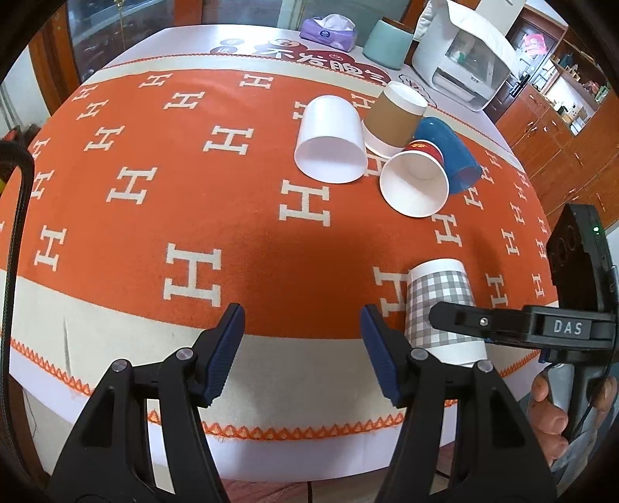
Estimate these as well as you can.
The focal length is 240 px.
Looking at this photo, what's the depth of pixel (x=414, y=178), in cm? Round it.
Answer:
22 centimeters
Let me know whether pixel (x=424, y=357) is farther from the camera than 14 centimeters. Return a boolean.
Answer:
false
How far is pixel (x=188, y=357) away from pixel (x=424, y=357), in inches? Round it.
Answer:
3 inches
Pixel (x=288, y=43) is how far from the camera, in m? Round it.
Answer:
0.43 meters
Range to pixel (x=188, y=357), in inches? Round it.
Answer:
3 inches
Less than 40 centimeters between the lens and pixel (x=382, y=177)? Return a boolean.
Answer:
true
